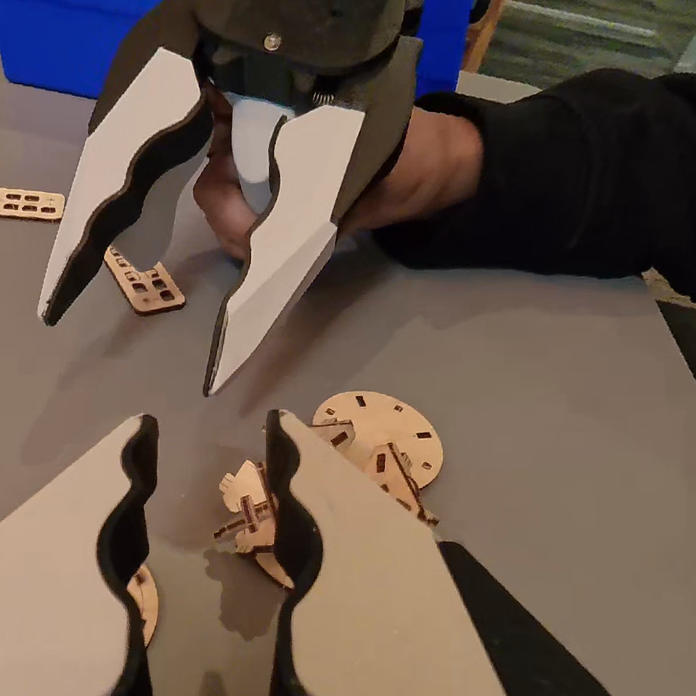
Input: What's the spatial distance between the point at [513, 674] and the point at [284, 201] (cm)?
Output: 16.3 cm
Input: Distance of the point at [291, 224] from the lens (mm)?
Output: 203 mm
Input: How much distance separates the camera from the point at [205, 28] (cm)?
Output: 22.6 cm
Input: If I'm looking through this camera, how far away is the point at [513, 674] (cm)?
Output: 7.3 cm
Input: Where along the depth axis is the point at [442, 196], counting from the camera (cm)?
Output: 32.7 cm
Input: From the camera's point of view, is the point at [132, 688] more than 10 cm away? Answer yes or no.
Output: No
